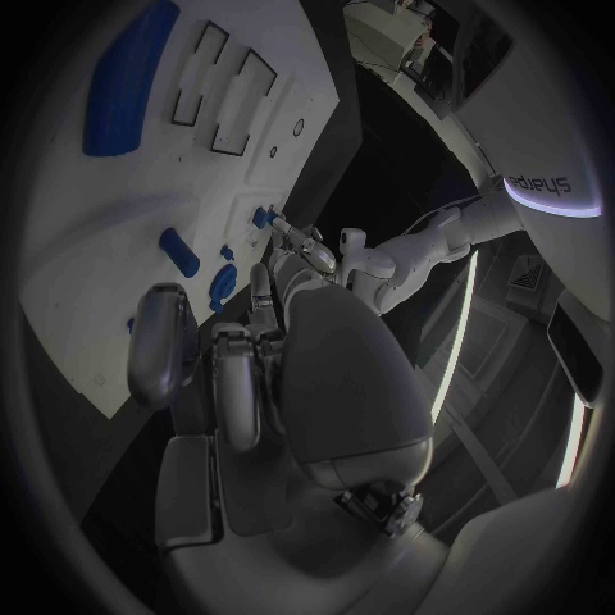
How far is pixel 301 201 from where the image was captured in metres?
0.43

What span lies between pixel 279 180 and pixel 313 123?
91mm

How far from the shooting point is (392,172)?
103.2cm

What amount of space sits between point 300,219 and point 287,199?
181 millimetres

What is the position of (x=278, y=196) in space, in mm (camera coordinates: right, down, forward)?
(-42, -155, 281)

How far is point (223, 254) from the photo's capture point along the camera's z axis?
0.23 m

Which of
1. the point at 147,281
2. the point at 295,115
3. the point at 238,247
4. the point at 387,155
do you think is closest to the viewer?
the point at 147,281

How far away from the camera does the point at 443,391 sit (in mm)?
1488

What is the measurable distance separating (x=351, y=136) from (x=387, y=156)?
2.982 feet

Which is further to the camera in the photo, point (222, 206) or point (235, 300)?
point (235, 300)

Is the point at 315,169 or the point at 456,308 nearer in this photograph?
the point at 315,169

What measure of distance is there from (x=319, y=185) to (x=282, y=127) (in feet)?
1.08

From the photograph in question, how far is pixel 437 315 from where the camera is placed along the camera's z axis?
2167 mm

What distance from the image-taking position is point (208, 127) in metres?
0.09

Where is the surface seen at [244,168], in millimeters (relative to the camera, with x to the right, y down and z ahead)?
(-67, -127, 169)

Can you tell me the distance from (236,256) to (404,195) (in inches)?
50.76

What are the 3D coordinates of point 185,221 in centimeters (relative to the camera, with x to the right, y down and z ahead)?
(-10.3, -6.0, 12.5)

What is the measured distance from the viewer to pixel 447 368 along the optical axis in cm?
152.3

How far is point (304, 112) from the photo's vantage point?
172 millimetres

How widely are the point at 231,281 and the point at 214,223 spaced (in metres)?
0.11

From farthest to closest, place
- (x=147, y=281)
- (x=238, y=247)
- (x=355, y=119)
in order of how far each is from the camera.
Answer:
1. (x=355, y=119)
2. (x=238, y=247)
3. (x=147, y=281)

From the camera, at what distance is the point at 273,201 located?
0.27m
